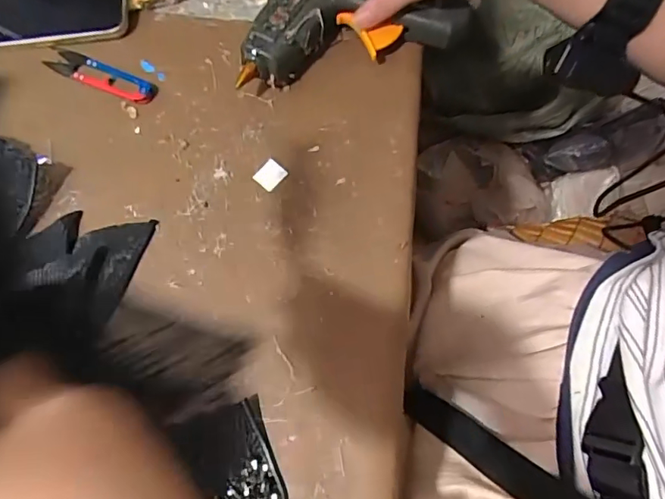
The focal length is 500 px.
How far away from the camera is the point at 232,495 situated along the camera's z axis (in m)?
0.313

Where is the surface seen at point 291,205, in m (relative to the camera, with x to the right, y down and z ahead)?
(-0.033, -0.035, 0.403)

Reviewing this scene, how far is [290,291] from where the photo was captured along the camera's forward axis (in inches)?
14.76

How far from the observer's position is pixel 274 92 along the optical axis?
1.449 feet

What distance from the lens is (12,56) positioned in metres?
0.464

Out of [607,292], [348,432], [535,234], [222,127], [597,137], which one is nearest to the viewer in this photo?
[348,432]

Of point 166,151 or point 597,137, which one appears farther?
point 597,137

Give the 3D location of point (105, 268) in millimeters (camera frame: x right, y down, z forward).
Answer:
(-172, 14, 376)

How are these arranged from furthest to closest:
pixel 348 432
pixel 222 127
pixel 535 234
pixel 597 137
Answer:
1. pixel 597 137
2. pixel 535 234
3. pixel 222 127
4. pixel 348 432

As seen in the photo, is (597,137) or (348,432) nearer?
(348,432)

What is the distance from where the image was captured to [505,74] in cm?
99.5

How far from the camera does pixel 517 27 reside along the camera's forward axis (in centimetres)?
100.9

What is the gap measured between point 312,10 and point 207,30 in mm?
114

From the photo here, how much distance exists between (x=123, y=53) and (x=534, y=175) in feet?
3.019

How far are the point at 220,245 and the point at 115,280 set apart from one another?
0.268 feet

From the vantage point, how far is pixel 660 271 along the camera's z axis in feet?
1.151

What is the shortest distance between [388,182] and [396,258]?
2.62 inches

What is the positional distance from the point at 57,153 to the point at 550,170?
38.42 inches

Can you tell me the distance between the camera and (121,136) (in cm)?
43.1

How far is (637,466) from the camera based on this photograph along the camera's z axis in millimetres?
309

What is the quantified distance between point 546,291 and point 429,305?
0.121m

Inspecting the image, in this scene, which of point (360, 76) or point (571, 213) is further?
point (571, 213)

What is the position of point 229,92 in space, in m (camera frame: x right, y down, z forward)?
(-0.092, -0.140, 0.444)
